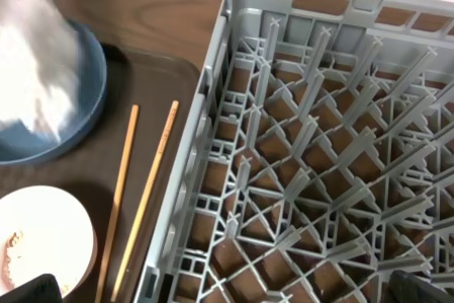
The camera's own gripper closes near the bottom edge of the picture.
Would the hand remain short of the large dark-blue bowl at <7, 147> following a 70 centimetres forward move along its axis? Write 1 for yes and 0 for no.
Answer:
0
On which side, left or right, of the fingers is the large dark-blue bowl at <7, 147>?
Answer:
left
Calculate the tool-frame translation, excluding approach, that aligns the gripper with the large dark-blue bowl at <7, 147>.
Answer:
25.3 centimetres to the left; 5.5 centimetres down
